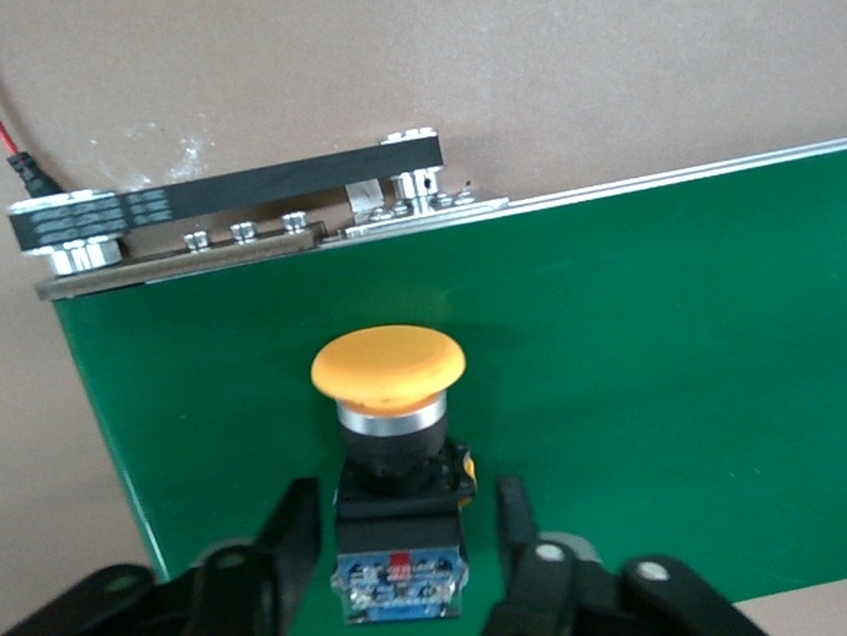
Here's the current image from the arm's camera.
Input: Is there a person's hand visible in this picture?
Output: No, there is no human hand in view.
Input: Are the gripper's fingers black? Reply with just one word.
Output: Yes
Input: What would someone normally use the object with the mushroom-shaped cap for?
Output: It is a push button, normally pressed to start, stop or otherwise control a machine.
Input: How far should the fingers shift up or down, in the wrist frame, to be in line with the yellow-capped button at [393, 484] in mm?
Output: 15 up
